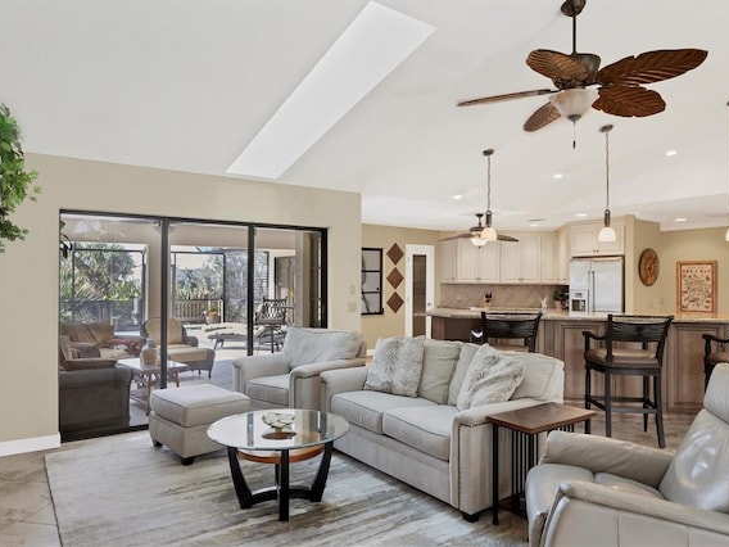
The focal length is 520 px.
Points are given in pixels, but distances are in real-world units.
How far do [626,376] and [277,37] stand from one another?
4.57m

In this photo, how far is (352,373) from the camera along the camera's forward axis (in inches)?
163

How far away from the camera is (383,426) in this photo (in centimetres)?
341

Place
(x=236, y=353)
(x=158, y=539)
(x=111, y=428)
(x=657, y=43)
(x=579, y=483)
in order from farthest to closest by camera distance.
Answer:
1. (x=236, y=353)
2. (x=111, y=428)
3. (x=657, y=43)
4. (x=158, y=539)
5. (x=579, y=483)

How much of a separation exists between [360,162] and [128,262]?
7.84 feet

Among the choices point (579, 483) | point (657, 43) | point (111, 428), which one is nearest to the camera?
point (579, 483)

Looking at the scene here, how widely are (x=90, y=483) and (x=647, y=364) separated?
431cm

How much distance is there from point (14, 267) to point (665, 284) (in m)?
8.75

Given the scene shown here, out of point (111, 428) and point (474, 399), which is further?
point (111, 428)

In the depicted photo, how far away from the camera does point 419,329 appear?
9.66 meters

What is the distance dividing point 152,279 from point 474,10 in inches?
140

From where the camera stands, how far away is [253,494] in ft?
10.1

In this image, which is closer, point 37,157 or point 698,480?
point 698,480

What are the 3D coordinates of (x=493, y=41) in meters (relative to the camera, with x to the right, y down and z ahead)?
(0.89, -1.60, 3.58)

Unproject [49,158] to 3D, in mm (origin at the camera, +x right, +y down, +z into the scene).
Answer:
(-2552, -930, 4213)

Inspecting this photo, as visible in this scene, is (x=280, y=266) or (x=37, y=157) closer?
(x=37, y=157)

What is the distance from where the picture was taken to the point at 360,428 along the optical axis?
3648 mm

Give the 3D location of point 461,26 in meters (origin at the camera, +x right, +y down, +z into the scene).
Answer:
(0.63, -1.60, 3.35)

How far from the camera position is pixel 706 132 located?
5.32 metres

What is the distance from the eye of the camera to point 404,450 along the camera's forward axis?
3.26 metres

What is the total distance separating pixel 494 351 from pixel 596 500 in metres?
1.71

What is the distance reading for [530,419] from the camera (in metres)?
2.80

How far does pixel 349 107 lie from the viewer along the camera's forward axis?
4184 millimetres
